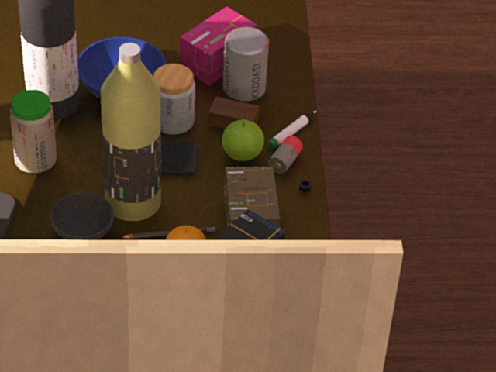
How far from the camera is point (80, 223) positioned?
7.282ft

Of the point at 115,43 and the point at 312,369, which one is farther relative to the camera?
the point at 115,43

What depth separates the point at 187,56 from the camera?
247.1 cm

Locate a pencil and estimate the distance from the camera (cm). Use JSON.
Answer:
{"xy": [163, 233], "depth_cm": 220.8}

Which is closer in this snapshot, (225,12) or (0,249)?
(0,249)

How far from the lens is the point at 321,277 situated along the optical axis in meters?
1.62

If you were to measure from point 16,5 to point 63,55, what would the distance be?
0.35 m

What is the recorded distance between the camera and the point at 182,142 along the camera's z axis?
92.68 inches

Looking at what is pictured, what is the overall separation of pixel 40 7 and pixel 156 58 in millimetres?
293

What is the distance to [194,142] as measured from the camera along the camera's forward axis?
2.35m

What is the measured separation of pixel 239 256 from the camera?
159.2 centimetres

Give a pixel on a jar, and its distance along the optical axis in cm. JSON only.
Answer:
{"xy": [176, 98], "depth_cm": 231.8}

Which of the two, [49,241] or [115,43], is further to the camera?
[115,43]

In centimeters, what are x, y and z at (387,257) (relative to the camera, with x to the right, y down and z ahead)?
(15.7, 8.1, 160.3)

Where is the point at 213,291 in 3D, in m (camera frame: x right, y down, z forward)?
(-0.040, 0.121, 1.632)

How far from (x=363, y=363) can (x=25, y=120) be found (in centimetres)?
75.5

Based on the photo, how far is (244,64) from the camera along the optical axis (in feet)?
7.82

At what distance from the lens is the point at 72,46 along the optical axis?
2.31 meters

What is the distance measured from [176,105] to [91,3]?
40.0 centimetres
